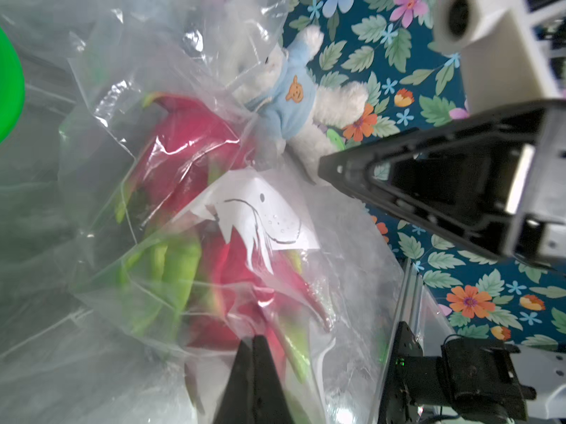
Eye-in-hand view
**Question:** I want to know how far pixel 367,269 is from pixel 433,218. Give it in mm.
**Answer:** 423 mm

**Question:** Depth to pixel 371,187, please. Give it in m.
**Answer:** 0.115 m

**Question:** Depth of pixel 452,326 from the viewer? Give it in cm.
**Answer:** 69.5 cm

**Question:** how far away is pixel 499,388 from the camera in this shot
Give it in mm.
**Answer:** 312 mm

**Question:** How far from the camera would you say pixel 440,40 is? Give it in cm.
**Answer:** 15.7 cm

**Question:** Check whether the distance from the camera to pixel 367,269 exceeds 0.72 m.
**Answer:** no

